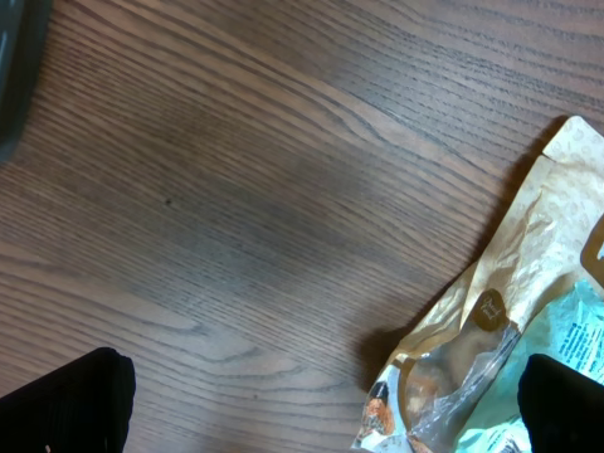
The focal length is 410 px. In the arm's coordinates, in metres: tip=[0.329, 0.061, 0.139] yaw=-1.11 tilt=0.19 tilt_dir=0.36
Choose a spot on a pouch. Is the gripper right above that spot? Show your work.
Pouch: pixel (548, 239)
Where the gripper would land: (315, 220)
Offset right in the picture ≈ 0.118 m
Offset up in the picture ≈ -0.001 m
Picture right, in the arm's axes = (cos(yaw), sin(yaw)) = (cos(-1.11), sin(-1.11)) = (0.445, -0.896)
Picture up, in the arm's axes = (-sin(yaw), cos(yaw)) = (0.896, 0.445)
Move = offset right × picture right + offset up × picture up = 0.118 × (0.445, -0.896) + (-0.001) × (0.896, 0.445) = (0.052, -0.106) m
Goal = tip + move = (0.329, 0.061) + (0.052, -0.106) = (0.381, -0.045) m
Distance to move = √(0.052² + (-0.106)²) = 0.118 m
Lined up (within 0.02 m)? 0.118 ≥ 0.02, so no
